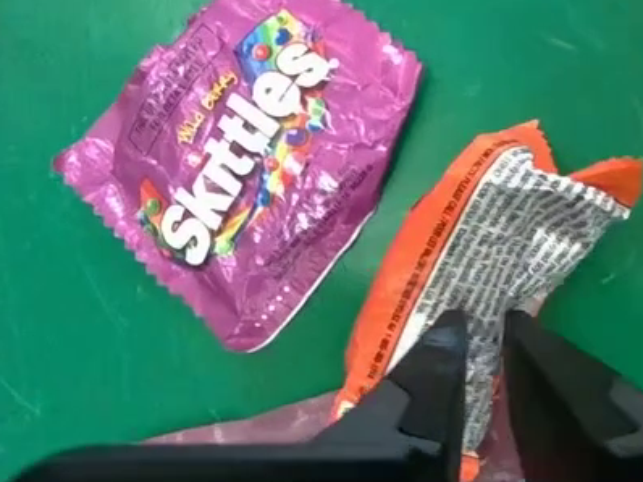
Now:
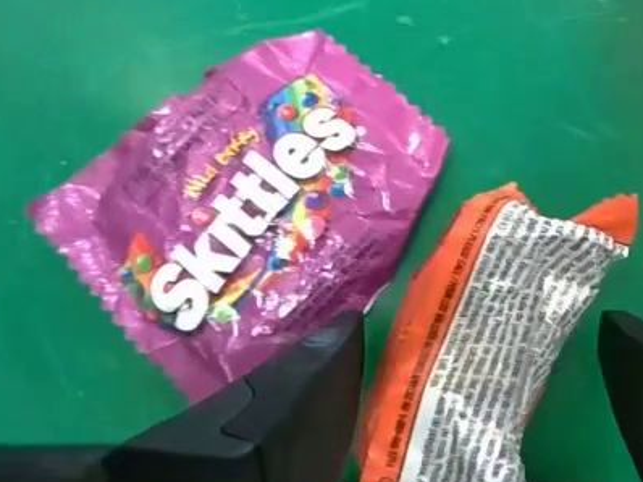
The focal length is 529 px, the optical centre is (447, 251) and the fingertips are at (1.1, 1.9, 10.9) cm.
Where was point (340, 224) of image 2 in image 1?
[320, 158]
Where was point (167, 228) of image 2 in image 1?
[168, 173]
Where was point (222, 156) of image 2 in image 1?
[207, 101]
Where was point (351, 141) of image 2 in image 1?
[324, 75]
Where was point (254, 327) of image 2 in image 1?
[251, 259]
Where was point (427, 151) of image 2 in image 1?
[400, 78]
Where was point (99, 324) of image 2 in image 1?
[125, 261]
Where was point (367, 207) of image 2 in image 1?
[345, 140]
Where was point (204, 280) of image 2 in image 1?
[204, 219]
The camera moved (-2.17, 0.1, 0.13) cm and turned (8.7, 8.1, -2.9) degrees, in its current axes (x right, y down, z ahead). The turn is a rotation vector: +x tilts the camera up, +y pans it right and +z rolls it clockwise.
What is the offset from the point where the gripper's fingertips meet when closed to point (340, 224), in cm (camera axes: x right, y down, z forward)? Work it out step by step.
Match in image 1: (320, 158)
Lens distortion: small
Without the rotation = (320, 158) rotated by (-8.7, -8.1, 2.9) degrees = (243, 229)
Shift in x = 243 − 340 = -97 px
Pixels from centre = 243 − 447 = -204 px
Depth = (focal length × move right − pixels from centre × move ahead) ÷ shift = (529 × (-2.17) − (-204) × 0.13) ÷ (-97) = (-1147.93 − (-26.52)) ÷ (-97) = -1121.41 ÷ (-97) = 11.6 cm
Right of the camera = (x − centre x) × depth ÷ focal length = (340 − 447) × 11.6 ÷ 529 = -2.3 cm
Down from the camera = (y − centre y) × depth ÷ focal length = (224 − 251) × 11.6 ÷ 529 = -0.6 cm
From the fingertips = (right, down, depth) − fingertips = (-2.3, -0.6, 11.6) − (1.1, 1.9, 10.9) = (-3.4, -2.5, 0.7) cm
Between the fingers? no
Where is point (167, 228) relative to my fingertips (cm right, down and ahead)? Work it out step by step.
Match in image 1: (168, 173)
Lens distortion: small
Without the rotation = (168, 173) rotated by (-8.7, -8.1, 2.9) degrees = (71, 234)
Shift in x = 71 − 167 = -96 px
Pixels from centre = 71 − 447 = -376 px
Depth = (focal length × move right − pixels from centre × move ahead) ÷ shift = (529 × (-2.17) − (-376) × 0.13) ÷ (-96) = (-1147.93 − (-48.88)) ÷ (-96) = -1099.05 ÷ (-96) = 11.4 cm
Right of the camera = (x − centre x) × depth ÷ focal length = (167 − 447) × 11.4 ÷ 529 = -6.0 cm
Down from the camera = (y − centre y) × depth ÷ focal length = (228 − 251) × 11.4 ÷ 529 = -0.5 cm
From the fingertips = (right, down, depth) − fingertips = (-6.0, -0.5, 11.4) − (1.1, 1.9, 10.9) = (-7.1, -2.4, 0.5) cm
Between the fingers? no
